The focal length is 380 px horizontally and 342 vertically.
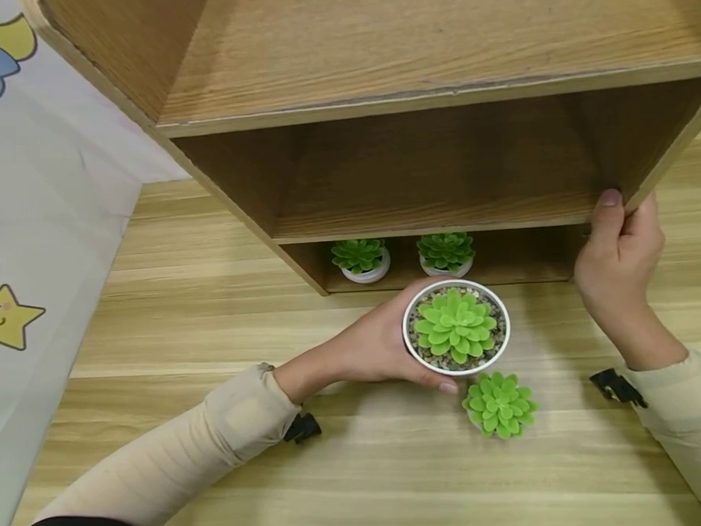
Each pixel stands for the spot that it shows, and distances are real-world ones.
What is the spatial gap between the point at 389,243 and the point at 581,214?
231mm

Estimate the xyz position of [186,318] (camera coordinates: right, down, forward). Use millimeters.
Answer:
(-220, 84, 550)

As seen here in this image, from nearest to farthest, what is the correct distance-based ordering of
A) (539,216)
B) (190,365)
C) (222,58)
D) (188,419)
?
1. (222,58)
2. (539,216)
3. (188,419)
4. (190,365)

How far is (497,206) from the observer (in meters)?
0.319

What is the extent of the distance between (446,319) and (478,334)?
0.093 ft

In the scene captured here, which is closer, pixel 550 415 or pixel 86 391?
pixel 550 415

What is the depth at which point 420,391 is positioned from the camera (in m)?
0.424

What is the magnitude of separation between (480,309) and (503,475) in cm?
20.8

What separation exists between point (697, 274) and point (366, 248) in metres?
0.386

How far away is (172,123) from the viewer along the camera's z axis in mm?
230

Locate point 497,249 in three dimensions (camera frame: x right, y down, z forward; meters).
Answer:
(0.183, -0.019, 0.458)

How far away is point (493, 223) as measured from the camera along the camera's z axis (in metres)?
0.315

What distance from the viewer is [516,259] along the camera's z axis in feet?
1.481

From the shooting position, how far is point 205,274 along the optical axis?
0.579m

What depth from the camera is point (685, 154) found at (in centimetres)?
46.0

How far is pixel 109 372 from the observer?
0.538 meters

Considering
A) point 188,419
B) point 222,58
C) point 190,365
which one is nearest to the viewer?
point 222,58

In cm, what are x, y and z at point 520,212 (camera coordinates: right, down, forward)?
(14.6, -4.8, 31.3)

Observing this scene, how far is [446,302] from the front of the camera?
0.312 m

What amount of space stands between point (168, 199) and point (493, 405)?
0.600m

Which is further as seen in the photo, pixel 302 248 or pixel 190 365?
pixel 190 365

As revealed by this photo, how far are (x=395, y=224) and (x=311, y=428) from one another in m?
0.244

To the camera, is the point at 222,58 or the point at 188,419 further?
the point at 188,419
